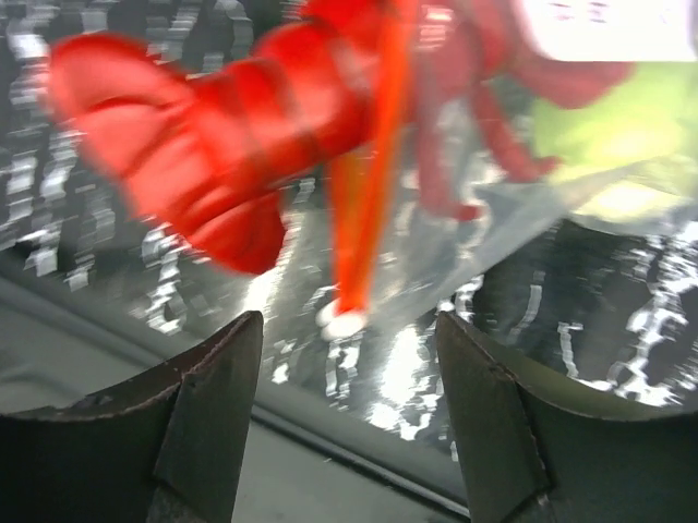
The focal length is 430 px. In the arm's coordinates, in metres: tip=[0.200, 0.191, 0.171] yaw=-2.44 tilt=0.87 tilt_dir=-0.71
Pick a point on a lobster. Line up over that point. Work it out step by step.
Lobster: at (204, 149)
Where the gripper would land: (395, 288)
Error right in the image ≈ -0.029 m
Error up in the image ≈ 0.051 m
Image right, in the arm's axes = (cos(yaw), sin(yaw)) = (cos(-2.44), sin(-2.44)) = (-0.764, -0.645)
Image up, in the arm's axes = (-sin(yaw), cos(yaw)) = (0.645, -0.764)
Move = error right × image right + error up × image up = -0.029 × (-0.764, -0.645) + 0.051 × (0.645, -0.764) = (0.055, -0.020) m
Target = tip + move = (0.200, 0.191) + (0.055, -0.020) = (0.255, 0.171) m
Length of the move = √(0.055² + (-0.020)²) = 0.059 m
Lined up before the move (within 0.02 m)? 0.059 ≥ 0.02, so no
